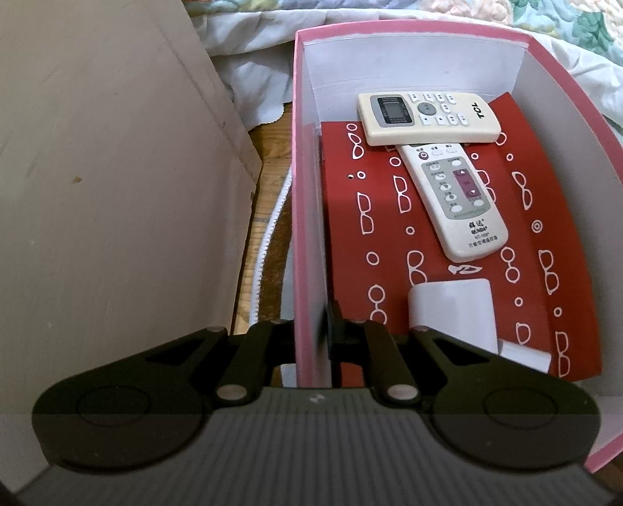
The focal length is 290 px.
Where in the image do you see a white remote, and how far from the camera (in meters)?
(454, 199), 0.184 meters

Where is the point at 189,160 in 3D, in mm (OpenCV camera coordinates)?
(-66, -45, 142)

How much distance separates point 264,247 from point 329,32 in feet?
0.557

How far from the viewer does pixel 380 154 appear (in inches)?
8.53

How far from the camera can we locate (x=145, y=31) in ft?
0.280

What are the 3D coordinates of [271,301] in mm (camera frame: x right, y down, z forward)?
(-31, 42, 214)

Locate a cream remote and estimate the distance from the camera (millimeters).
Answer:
[426,119], 195 millimeters

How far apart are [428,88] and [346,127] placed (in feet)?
0.264

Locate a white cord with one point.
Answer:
[269,238]

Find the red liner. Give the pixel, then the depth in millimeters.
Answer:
(389, 218), 196 millimeters

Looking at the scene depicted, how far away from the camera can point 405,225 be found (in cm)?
19.4

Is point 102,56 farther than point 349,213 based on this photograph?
No

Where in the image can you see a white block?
(454, 308)

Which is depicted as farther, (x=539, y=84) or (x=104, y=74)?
(x=539, y=84)

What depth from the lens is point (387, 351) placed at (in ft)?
0.247

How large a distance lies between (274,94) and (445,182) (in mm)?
178

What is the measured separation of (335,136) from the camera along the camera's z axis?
0.226 meters

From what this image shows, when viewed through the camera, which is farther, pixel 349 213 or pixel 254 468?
pixel 349 213

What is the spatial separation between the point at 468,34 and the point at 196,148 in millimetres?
210

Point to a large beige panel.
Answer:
(109, 195)

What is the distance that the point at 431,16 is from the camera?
0.172 metres

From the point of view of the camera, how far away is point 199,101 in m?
0.141

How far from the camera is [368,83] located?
206 millimetres
